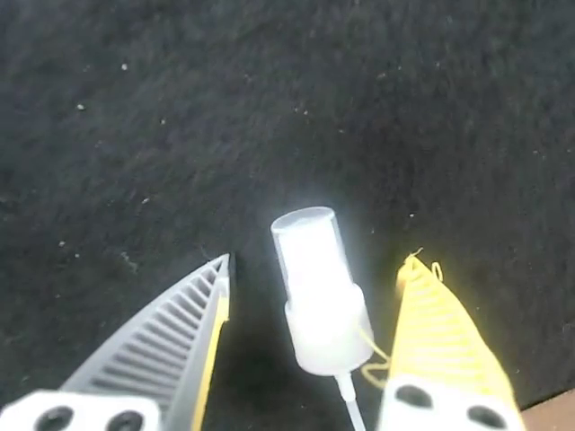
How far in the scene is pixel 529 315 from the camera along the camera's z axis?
0.495ft

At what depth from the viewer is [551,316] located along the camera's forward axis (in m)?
0.153

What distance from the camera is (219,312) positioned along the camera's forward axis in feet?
0.349

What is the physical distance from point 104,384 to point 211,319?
0.029 metres

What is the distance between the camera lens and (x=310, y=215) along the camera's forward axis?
0.359ft

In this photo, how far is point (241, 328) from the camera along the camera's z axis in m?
0.127

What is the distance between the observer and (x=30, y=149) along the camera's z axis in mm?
100

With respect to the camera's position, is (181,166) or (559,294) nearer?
(181,166)

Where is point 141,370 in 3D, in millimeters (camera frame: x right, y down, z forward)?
(-28, 33, 84)

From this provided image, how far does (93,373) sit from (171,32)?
0.077 metres

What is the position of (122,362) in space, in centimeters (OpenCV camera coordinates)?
(-3.2, 3.1, 8.4)

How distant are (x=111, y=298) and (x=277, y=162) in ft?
0.198

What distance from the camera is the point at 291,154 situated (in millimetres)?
113

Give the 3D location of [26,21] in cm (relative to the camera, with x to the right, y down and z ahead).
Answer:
(-5.6, -4.2, 9.1)

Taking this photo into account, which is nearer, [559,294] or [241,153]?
[241,153]

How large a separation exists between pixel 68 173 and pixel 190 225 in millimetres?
33

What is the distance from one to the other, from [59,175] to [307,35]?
0.235ft

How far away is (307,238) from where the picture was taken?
104mm

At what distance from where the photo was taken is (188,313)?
101 millimetres
